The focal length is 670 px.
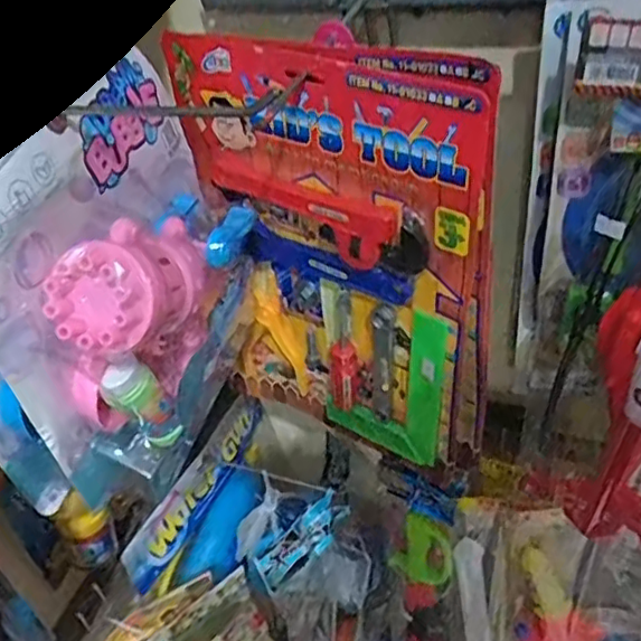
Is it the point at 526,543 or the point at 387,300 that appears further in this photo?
the point at 526,543

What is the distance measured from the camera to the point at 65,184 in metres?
0.379

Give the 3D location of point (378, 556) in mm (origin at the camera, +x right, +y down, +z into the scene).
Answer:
(75, 304, 866)

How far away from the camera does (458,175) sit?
1.353 ft

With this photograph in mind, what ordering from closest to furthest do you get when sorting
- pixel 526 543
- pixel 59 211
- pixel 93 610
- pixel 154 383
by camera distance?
pixel 59 211 < pixel 154 383 < pixel 93 610 < pixel 526 543

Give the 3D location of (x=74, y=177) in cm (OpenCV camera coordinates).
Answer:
(-14.1, -8.2, 38.7)

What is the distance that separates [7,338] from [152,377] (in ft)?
0.355

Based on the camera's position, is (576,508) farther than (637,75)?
Yes

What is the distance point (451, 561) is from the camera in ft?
2.561

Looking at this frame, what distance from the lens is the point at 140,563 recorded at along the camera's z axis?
2.395 ft

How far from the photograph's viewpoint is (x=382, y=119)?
1.388ft

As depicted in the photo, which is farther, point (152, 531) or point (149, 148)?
point (152, 531)

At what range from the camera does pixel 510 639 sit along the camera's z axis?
0.876 meters

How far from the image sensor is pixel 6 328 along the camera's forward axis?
357 mm

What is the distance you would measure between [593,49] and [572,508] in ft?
1.266

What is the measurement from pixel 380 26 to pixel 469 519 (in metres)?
0.514

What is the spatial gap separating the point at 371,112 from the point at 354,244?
97mm

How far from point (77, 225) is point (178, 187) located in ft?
0.389

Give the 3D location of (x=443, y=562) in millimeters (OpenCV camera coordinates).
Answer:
(144, 283, 786)

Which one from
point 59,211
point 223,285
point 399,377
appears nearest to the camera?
point 59,211

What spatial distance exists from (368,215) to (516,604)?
587 mm

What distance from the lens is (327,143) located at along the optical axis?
46.1 centimetres

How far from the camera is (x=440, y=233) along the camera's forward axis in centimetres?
45.1
